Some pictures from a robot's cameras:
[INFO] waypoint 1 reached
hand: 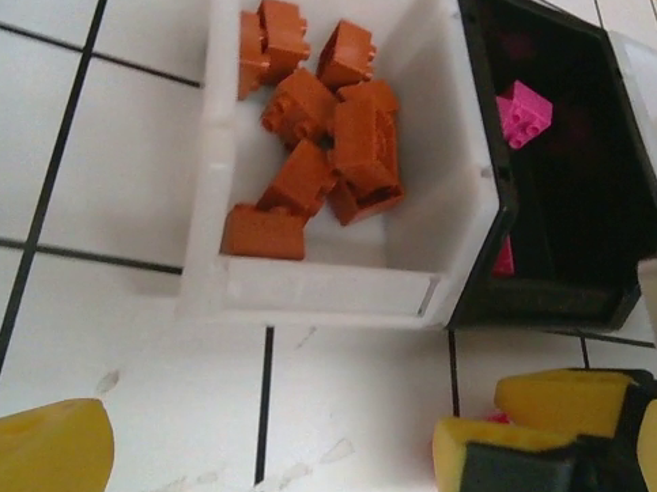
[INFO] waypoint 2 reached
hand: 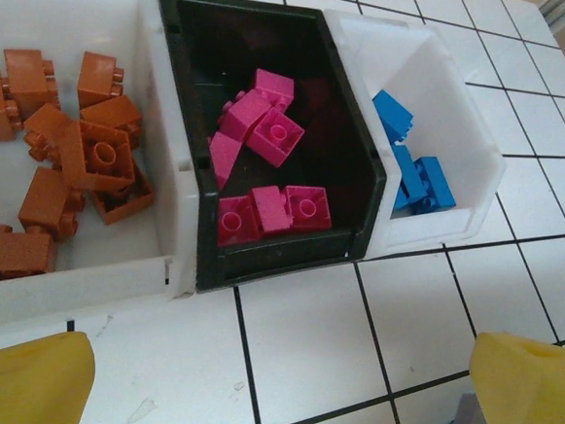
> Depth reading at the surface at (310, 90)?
29.1 centimetres
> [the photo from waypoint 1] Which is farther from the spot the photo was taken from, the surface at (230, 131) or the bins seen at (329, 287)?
the bins seen at (329, 287)
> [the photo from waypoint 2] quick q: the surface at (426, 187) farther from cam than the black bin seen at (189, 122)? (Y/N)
Y
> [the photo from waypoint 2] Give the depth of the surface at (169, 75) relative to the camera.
21.0 centimetres
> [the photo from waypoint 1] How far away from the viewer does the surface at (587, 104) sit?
31.3 centimetres
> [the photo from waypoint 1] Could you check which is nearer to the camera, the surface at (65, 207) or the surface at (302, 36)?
the surface at (65, 207)
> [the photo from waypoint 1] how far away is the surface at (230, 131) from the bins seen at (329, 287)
7.4 centimetres
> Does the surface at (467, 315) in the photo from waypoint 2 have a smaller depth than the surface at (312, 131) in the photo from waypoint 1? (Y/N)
N
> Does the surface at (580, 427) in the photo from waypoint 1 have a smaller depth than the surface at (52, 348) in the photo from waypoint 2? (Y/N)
N
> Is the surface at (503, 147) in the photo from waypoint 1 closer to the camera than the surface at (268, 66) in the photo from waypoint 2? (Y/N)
Y
